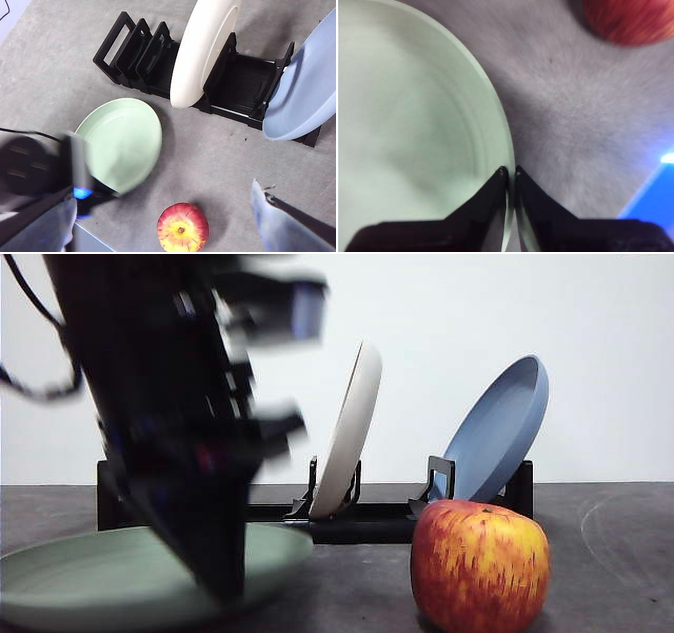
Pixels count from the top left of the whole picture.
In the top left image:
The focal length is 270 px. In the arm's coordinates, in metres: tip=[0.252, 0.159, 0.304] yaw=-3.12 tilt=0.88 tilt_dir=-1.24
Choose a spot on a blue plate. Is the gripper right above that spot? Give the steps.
Blue plate: pixel (307, 83)
Spot straight below the gripper: (232, 246)
Error right in the picture ≈ 0.131 m
Error up in the picture ≈ 0.207 m
Picture right, in the arm's axes = (cos(yaw), sin(yaw)) = (cos(-3.12), sin(-3.12)) = (-1.000, -0.022)
Picture up, in the arm's axes = (-sin(yaw), cos(yaw)) = (0.022, -1.000)
Move = error right × picture right + error up × picture up = 0.131 × (-1.000, -0.022) + 0.207 × (0.022, -1.000) = (-0.126, -0.210) m
Target = tip + move = (0.252, 0.159) + (-0.126, -0.210) = (0.126, -0.051) m
Distance to move = √((-0.126)² + (-0.210)²) = 0.245 m
Lined up (within 0.02 m)? 0.245 ≥ 0.02, so no
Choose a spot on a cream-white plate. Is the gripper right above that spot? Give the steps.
Cream-white plate: pixel (203, 48)
Spot straight below the gripper: (232, 246)
Error right in the picture ≈ 0.005 m (measured parallel to the ground, though from here the point appears left of the landing spot)
Error up in the picture ≈ 0.202 m
Picture right, in the arm's axes = (cos(yaw), sin(yaw)) = (cos(-3.12), sin(-3.12)) = (-1.000, -0.022)
Picture up, in the arm's axes = (-sin(yaw), cos(yaw)) = (0.022, -1.000)
Move = error right × picture right + error up × picture up = 0.005 × (-1.000, -0.022) + 0.202 × (0.022, -1.000) = (-0.001, -0.202) m
Target = tip + move = (0.252, 0.159) + (-0.001, -0.202) = (0.251, -0.043) m
Distance to move = √((-0.001)² + (-0.202)²) = 0.202 m
Lined up (within 0.02 m)? 0.202 ≥ 0.02, so no
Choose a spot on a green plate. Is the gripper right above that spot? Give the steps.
Green plate: pixel (122, 143)
Spot straight below the gripper: (232, 246)
Error right in the picture ≈ -0.188 m
Error up in the picture ≈ 0.185 m
Picture right, in the arm's axes = (cos(yaw), sin(yaw)) = (cos(-3.12), sin(-3.12)) = (-1.000, -0.022)
Picture up, in the arm's axes = (-sin(yaw), cos(yaw)) = (0.022, -1.000)
Move = error right × picture right + error up × picture up = -0.188 × (-1.000, -0.022) + 0.185 × (0.022, -1.000) = (0.192, -0.181) m
Target = tip + move = (0.252, 0.159) + (0.192, -0.181) = (0.444, -0.022) m
Distance to move = √(0.192² + (-0.181)²) = 0.264 m
Lined up (within 0.02 m)? 0.264 ≥ 0.02, so no
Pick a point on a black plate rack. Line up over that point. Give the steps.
Black plate rack: pixel (143, 57)
Spot straight below the gripper: (232, 246)
Error right in the picture ≈ -0.112 m
Error up in the picture ≈ 0.305 m
Picture right, in the arm's axes = (cos(yaw), sin(yaw)) = (cos(-3.12), sin(-3.12)) = (-1.000, -0.022)
Picture up, in the arm's axes = (-sin(yaw), cos(yaw)) = (0.022, -1.000)
Move = error right × picture right + error up × picture up = -0.112 × (-1.000, -0.022) + 0.305 × (0.022, -1.000) = (0.119, -0.303) m
Target = tip + move = (0.252, 0.159) + (0.119, -0.303) = (0.371, -0.144) m
Distance to move = √(0.119² + (-0.303)²) = 0.326 m
Lined up to begin with (within 0.02 m)? 0.326 ≥ 0.02, so no
